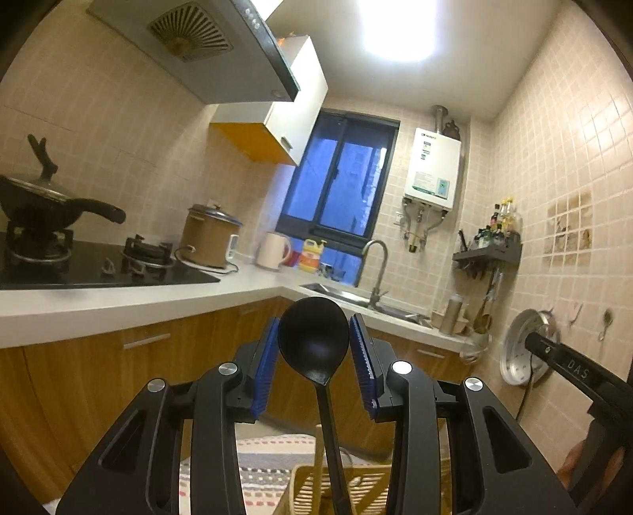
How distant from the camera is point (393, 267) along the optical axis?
1.566 m

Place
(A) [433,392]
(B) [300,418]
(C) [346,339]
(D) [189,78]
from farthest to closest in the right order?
1. (B) [300,418]
2. (D) [189,78]
3. (C) [346,339]
4. (A) [433,392]

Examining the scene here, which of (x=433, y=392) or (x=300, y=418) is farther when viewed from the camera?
(x=300, y=418)

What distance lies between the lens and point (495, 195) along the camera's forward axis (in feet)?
3.776

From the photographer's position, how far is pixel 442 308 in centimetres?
135.3

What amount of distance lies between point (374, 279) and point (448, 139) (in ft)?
3.729

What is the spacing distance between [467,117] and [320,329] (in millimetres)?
2047

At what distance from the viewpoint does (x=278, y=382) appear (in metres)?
1.131

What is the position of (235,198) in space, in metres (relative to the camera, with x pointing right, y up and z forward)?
(-0.532, 0.422, 1.499)

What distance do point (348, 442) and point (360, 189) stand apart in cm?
164.7

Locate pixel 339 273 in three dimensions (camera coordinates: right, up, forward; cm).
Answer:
(15.8, -7.3, 170.0)

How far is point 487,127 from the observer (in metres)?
1.267

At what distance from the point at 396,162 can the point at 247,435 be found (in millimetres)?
1948

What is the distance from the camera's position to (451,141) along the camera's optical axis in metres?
1.353

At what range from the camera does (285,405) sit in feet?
3.674

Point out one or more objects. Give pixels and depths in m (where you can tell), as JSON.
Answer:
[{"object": "perforated steamer tray", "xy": [518, 349]}, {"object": "gas hob", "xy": [99, 265]}, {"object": "cream kettle", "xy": [273, 249], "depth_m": 1.503}, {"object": "black ladle", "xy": [314, 337], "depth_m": 0.115}, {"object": "brown rice cooker", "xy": [209, 237], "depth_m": 0.938}, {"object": "black lidded wok", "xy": [47, 197]}]

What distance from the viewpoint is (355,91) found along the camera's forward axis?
1596 millimetres

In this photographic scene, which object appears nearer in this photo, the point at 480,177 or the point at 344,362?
the point at 344,362
